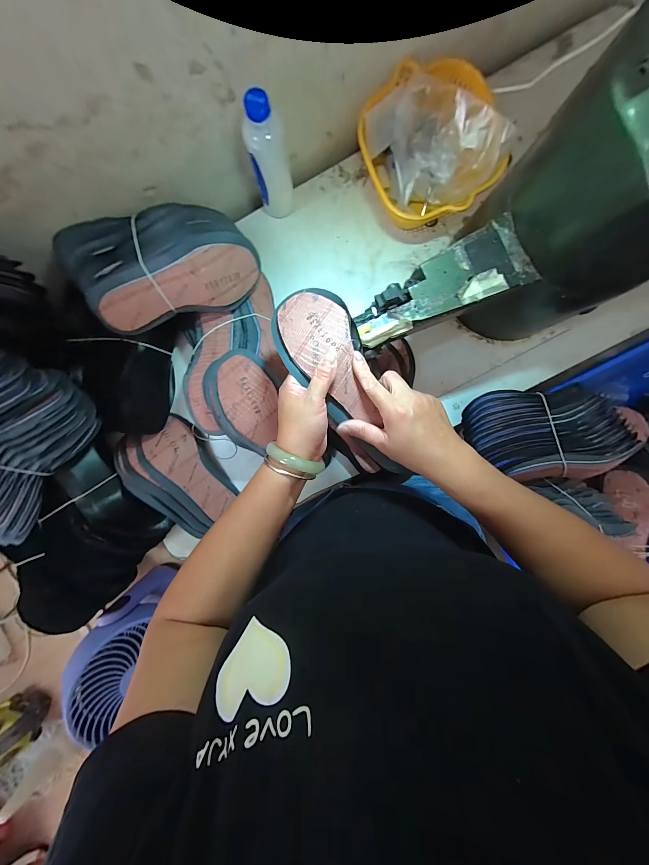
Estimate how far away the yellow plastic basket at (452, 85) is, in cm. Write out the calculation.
Opposite edges: (405, 59), (461, 212)
Real size ≈ 26.1 cm
Size in pixels = √((461 - 405)² + (212 - 59)²) = 163 px
Focal length ≈ 290 px
Depth = focal length · real size / size in pixels = 290 · 26.1 / 163 = 46.4 cm
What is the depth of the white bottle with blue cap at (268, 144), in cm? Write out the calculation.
Opposite edges: (248, 88), (287, 216)
Real size ≈ 20.1 cm
Size in pixels = √((287 - 248)² + (216 - 88)²) = 134 px
Depth = focal length · real size / size in pixels = 290 · 20.1 / 134 = 43.5 cm
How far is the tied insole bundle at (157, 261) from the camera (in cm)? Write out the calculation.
Opposite edges: (77, 289), (251, 242)
Real size ≈ 26.4 cm
Size in pixels = √((251 - 77)² + (289 - 242)²) = 180 px
Depth = focal length · real size / size in pixels = 290 · 26.4 / 180 = 42.5 cm
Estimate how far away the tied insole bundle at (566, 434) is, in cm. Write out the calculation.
Opposite edges: (462, 437), (648, 426)
Real size ≈ 32.3 cm
Size in pixels = √((648 - 462)² + (437 - 426)²) = 186 px
Depth = focal length · real size / size in pixels = 290 · 32.3 / 186 = 50.4 cm
